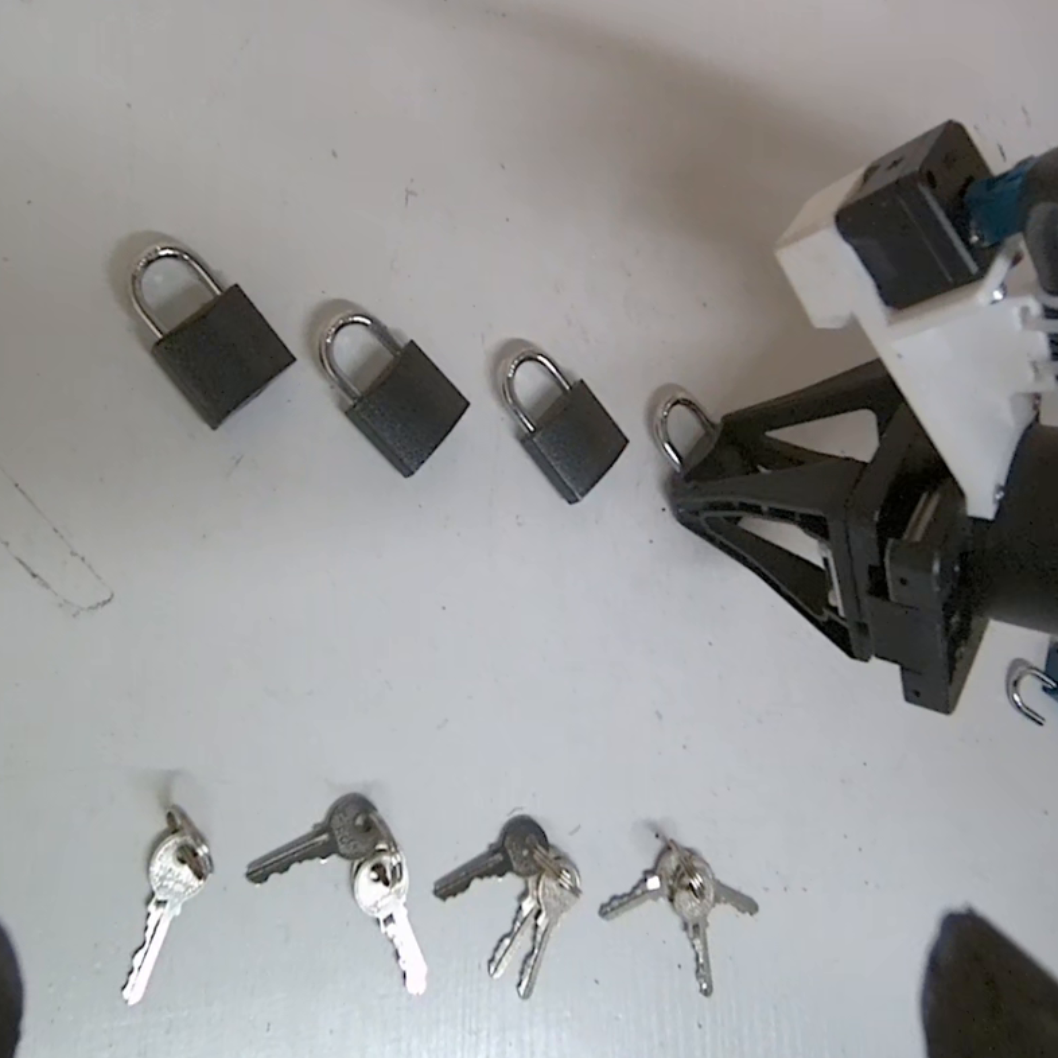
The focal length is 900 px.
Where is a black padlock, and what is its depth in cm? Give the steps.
Position in the image: (222, 356)
Edge pixels: (156, 359), (242, 290)
Span in the image = sqrt((242 - 156)^2 + (359 - 290)^2) = 110 px
Actual span: about 3.2 cm
Distance from the camera = focal length * actual span / span in the image = 900 * 3.2 / 110 = 26.2 cm
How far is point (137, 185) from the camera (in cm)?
27.3
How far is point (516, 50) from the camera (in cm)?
34.9
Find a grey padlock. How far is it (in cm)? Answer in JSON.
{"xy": [572, 439], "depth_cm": 31.3}
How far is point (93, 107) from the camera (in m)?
0.27
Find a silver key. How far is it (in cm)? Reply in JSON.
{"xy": [177, 871], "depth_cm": 24.1}
